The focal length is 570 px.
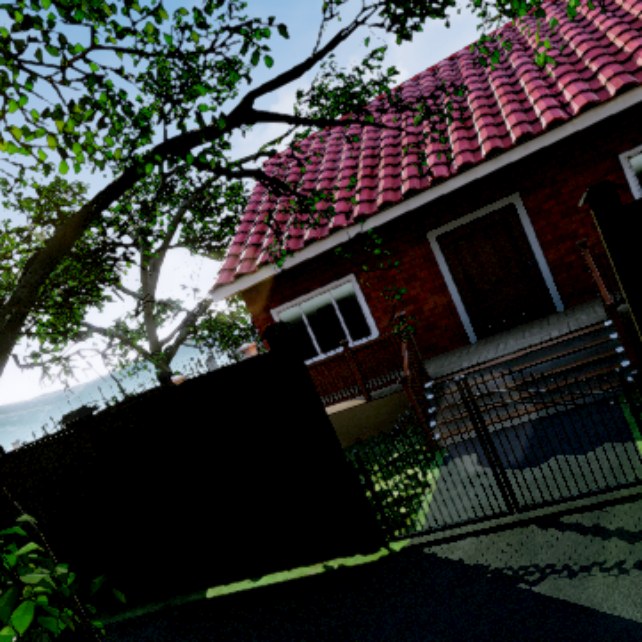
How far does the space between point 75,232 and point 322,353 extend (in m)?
8.70

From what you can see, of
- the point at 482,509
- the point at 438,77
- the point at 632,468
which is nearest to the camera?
the point at 632,468

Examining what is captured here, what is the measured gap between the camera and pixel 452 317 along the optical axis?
10719mm

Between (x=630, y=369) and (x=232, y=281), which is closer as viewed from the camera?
(x=630, y=369)

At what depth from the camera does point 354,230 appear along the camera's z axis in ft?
34.3

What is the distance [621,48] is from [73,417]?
1021 cm

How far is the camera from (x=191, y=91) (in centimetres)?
2659

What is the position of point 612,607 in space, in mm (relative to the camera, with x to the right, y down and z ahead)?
(1994, 1954, 3729)

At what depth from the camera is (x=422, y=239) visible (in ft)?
35.0

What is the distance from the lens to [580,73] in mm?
9780

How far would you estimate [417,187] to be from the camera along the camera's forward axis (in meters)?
9.87

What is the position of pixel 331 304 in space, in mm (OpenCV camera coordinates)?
(245, -307, 11576)

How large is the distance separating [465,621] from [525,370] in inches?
179

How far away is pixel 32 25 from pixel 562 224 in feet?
29.8

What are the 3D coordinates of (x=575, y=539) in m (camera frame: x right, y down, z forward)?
(2.16, 1.86, 4.67)

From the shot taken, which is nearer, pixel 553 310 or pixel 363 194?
pixel 553 310

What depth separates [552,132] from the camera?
29.6 ft

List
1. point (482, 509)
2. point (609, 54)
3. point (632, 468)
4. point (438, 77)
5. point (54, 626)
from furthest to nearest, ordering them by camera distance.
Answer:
1. point (438, 77)
2. point (609, 54)
3. point (482, 509)
4. point (632, 468)
5. point (54, 626)

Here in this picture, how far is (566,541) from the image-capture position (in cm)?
469

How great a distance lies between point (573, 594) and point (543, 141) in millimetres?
7244

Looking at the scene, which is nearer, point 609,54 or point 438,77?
point 609,54

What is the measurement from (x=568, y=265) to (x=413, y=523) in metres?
6.09

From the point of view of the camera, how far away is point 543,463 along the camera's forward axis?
6.23 m
